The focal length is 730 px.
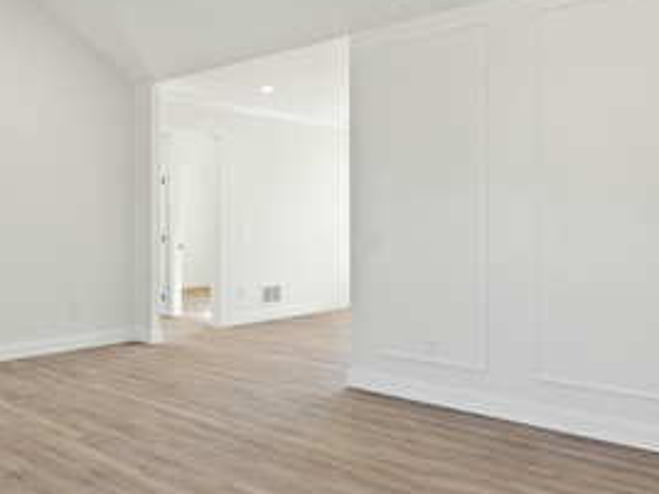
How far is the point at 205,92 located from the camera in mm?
8085

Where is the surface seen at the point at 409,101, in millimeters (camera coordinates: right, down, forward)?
(531, -1033, 5309)

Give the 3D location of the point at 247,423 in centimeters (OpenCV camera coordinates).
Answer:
(-54, 111, 459)

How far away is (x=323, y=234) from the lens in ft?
33.4

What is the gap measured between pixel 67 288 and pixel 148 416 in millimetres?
2517

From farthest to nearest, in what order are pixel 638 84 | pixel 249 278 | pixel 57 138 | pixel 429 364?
pixel 249 278
pixel 57 138
pixel 429 364
pixel 638 84

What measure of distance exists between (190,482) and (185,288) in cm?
890

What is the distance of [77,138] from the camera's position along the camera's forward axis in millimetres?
6695

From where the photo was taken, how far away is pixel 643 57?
444 centimetres

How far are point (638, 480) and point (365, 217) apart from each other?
2.43m

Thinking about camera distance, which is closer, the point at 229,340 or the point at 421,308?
the point at 421,308

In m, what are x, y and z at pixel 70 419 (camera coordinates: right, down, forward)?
(-1.67, 1.11, 4.50)

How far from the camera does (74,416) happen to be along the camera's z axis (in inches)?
179

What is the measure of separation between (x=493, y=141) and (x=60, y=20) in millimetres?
4107

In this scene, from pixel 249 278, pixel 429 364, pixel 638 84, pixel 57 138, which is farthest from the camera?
pixel 249 278

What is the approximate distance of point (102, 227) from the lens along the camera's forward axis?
6.96 meters

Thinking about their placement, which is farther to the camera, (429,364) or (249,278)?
(249,278)

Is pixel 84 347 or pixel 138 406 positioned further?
pixel 84 347

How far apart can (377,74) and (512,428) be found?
2.57 meters

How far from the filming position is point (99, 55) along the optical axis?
681cm

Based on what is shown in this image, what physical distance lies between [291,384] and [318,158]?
500 cm

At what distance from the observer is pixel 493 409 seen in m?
5.04

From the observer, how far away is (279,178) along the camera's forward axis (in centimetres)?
949
